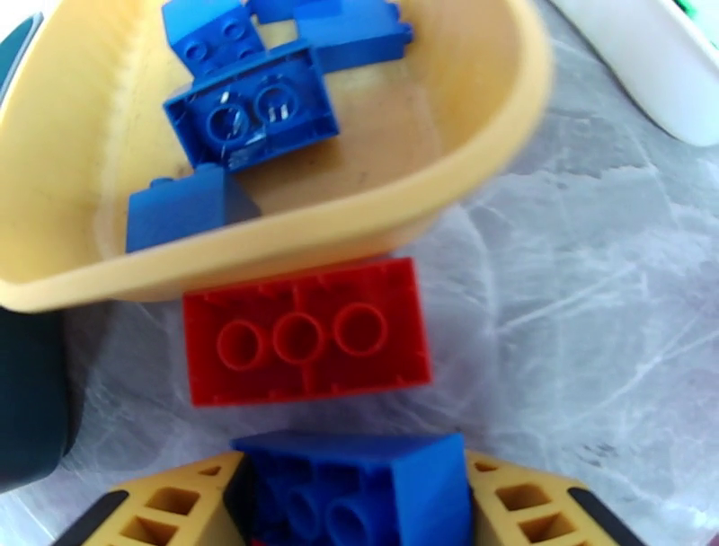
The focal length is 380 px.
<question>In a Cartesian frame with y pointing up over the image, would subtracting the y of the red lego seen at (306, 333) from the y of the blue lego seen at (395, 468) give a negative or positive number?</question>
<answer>negative</answer>
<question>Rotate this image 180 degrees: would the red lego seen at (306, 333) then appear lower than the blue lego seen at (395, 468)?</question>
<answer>yes</answer>
